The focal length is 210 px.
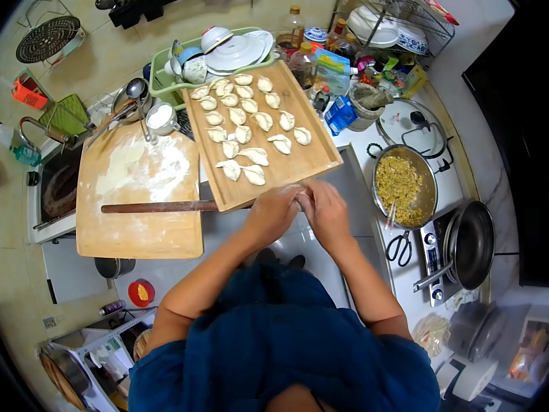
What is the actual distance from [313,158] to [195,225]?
397 millimetres

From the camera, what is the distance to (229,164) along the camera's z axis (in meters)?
0.487

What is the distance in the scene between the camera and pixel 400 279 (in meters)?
0.626

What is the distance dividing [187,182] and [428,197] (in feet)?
2.716

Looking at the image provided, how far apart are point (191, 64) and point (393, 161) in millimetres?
770

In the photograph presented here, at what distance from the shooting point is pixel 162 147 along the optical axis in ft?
2.108

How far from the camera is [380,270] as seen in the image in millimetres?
706

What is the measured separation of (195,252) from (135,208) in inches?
10.14

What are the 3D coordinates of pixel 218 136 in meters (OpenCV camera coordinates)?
(-0.142, -0.173, 0.501)

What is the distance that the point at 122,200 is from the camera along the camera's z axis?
60.2cm

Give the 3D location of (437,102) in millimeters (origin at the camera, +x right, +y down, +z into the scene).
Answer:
(767, -473, 679)

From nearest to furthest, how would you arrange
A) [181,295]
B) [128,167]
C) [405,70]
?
[181,295], [128,167], [405,70]

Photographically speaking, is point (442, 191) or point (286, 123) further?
point (442, 191)

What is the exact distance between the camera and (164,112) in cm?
59.2

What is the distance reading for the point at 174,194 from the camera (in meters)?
0.627

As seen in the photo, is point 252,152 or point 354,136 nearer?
point 252,152

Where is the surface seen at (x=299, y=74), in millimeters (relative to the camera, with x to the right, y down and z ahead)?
(74, -399, 547)

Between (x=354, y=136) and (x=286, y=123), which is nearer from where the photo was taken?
(x=286, y=123)

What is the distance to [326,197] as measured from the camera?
0.325 metres

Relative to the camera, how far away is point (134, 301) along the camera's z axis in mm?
1165

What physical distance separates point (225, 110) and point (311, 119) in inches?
9.46

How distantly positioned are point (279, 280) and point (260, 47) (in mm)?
700

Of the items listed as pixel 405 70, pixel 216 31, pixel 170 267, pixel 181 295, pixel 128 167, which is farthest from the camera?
pixel 170 267
